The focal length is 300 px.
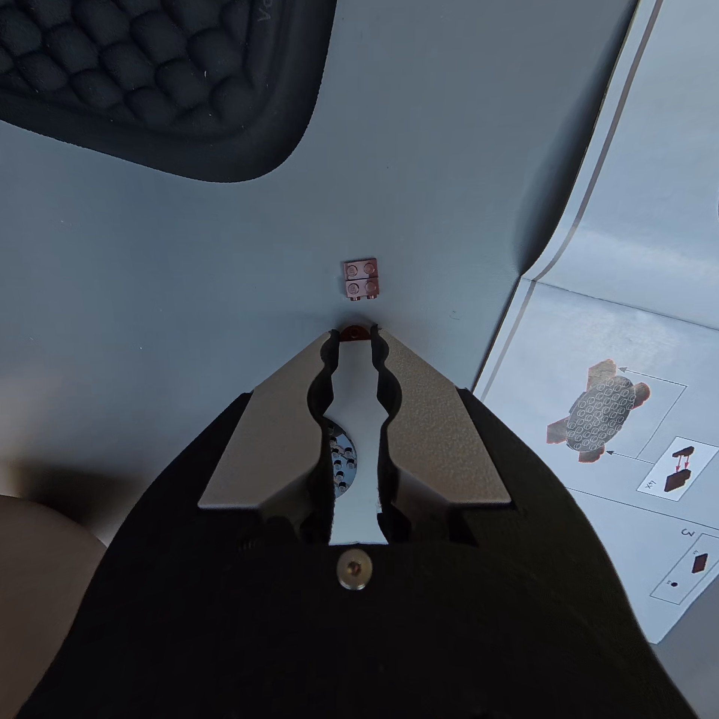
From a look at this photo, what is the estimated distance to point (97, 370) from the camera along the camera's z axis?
0.18 meters

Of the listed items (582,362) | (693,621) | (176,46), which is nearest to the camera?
(176,46)

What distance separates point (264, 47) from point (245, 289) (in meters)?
0.09

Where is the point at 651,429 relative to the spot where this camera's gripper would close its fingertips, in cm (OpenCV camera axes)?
(15.3, 4.9, 0.3)

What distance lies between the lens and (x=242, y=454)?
0.246 ft

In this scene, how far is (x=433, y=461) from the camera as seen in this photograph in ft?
0.24

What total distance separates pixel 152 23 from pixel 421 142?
0.10 meters

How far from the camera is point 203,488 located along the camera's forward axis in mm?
67

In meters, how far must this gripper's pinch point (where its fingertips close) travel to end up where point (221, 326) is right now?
0.07

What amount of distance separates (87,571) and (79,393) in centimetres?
11.7

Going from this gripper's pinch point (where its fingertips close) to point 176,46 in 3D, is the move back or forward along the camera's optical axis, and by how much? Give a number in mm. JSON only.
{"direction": "back", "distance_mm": 44}

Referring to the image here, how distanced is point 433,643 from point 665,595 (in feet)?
0.85

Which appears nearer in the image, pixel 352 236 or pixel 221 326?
pixel 352 236

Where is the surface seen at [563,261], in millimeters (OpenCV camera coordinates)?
(87, -42, 129)

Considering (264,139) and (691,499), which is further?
(691,499)

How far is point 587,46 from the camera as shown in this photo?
112mm

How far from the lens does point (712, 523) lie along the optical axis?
0.558 ft

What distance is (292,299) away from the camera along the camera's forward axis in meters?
0.15

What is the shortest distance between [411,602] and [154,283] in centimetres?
17.7

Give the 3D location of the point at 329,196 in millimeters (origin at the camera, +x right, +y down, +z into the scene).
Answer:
(-14, -74, 137)

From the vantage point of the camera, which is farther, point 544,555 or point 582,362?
point 582,362

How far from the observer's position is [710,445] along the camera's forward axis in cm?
15.6

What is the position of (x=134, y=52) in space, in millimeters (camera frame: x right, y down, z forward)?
(-82, -112, 111)

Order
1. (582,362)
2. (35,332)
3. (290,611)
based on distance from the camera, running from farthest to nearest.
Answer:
(35,332) > (582,362) > (290,611)

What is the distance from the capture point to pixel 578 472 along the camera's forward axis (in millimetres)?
168

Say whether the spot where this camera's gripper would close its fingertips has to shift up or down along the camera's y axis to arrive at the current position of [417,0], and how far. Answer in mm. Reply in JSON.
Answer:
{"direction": "up", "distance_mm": 120}

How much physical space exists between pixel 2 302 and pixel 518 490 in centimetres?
26.3
